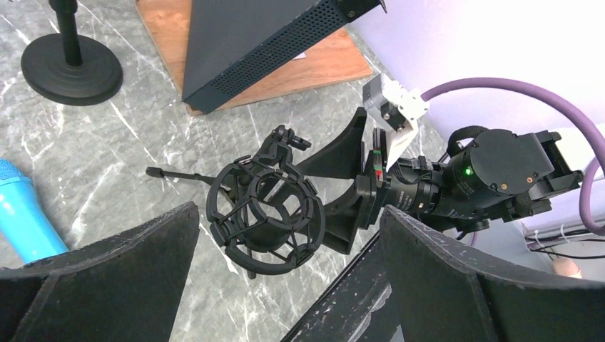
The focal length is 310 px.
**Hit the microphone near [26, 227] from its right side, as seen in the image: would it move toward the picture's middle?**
No

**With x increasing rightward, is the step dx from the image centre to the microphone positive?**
No

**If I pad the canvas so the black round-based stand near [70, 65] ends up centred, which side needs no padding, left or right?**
Right

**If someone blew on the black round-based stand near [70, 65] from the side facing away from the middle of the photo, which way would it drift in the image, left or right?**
Right

